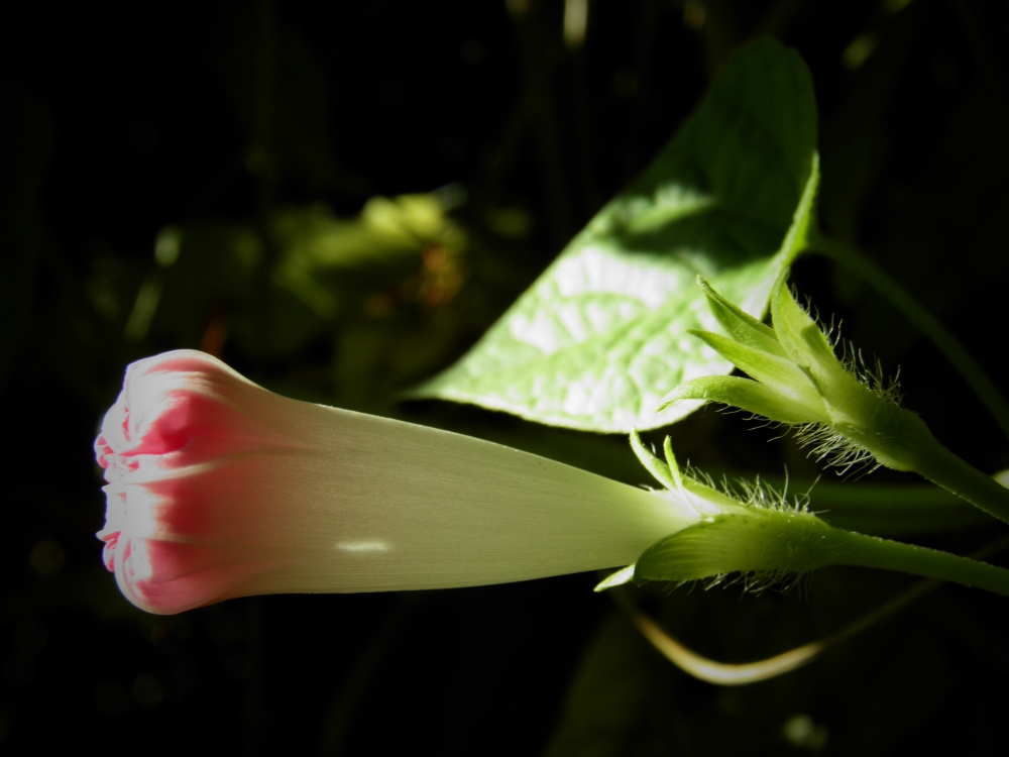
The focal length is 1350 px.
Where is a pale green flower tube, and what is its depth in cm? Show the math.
Location: (337, 497)
Edges: (100, 461), (715, 507)
Span in pixels = √((715 - 100)² + (507 - 461)²) = 617 px
Physical span ≈ 4.4 cm
Distance = focal length × physical span / span in pixels = 1350 × 4.4 / 617 = 9.6 cm
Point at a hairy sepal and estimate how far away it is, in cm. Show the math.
Location: (743, 548)
Edges: (636, 562), (842, 536)
Span in pixels = √((842 - 636)² + (562 - 536)²) = 208 px
Physical span ≈ 1.5 cm
Distance = focal length × physical span / span in pixels = 1350 × 1.5 / 208 = 9.7 cm
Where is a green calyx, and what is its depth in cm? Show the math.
Location: (802, 385)
Edges: (691, 332), (915, 461)
Span in pixels = √((915 - 691)² + (461 - 332)²) = 258 px
Physical span ≈ 1.9 cm
Distance = focal length × physical span / span in pixels = 1350 × 1.9 / 258 = 9.9 cm
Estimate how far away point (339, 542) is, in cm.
9.7
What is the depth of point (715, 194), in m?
0.139
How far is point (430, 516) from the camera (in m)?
0.099
